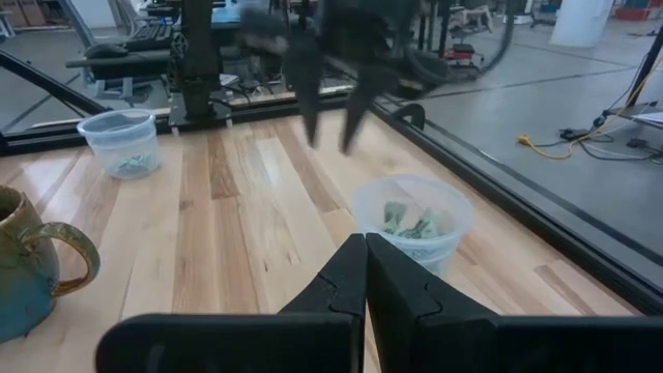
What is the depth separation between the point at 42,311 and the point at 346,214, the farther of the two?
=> 13.5 cm.
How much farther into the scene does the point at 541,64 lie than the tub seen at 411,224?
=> 391.2 cm.
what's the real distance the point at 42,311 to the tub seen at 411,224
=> 35.5 cm.
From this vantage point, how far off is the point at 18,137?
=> 63.7 cm.
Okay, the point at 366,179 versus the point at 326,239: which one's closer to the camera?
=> The point at 326,239.
